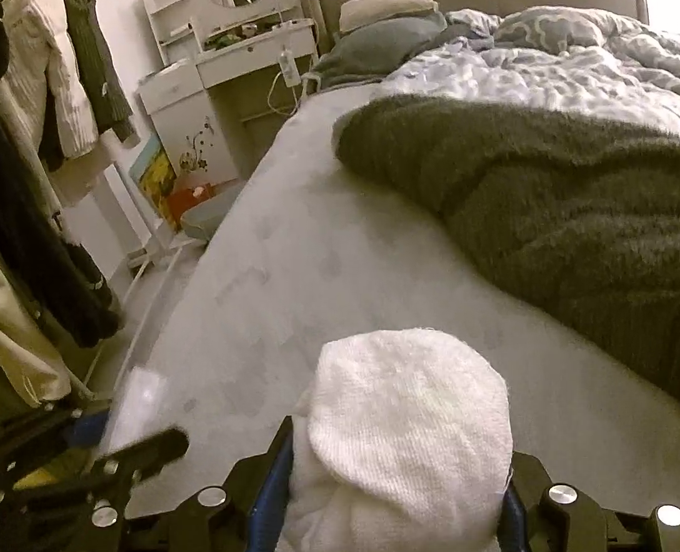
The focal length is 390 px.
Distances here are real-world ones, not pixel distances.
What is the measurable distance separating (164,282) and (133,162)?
0.57 meters

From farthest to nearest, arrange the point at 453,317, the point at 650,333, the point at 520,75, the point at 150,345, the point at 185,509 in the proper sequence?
the point at 150,345 > the point at 520,75 > the point at 453,317 > the point at 650,333 > the point at 185,509

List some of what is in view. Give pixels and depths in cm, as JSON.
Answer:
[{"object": "white dressing table", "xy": [238, 64], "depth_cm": 134.6}, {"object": "bed", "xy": [287, 275], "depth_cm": 33.1}]

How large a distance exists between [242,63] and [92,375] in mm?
1246

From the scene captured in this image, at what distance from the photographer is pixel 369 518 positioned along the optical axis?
7.7 centimetres

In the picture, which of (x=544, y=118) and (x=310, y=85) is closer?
(x=544, y=118)

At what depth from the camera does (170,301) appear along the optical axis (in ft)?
3.86

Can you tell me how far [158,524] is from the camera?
67 millimetres

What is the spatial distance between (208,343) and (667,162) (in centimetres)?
38.8

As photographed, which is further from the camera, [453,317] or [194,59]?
[194,59]

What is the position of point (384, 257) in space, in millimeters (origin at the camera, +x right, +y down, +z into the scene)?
(35, -15, 310)

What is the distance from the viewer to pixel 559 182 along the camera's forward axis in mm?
238

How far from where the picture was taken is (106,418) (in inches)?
7.20

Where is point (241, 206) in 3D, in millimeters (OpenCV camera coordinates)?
(-131, -94, 496)

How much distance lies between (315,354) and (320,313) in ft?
0.13

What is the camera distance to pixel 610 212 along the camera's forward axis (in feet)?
0.67

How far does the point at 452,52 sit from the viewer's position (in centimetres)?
85.1

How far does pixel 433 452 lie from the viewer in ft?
0.28
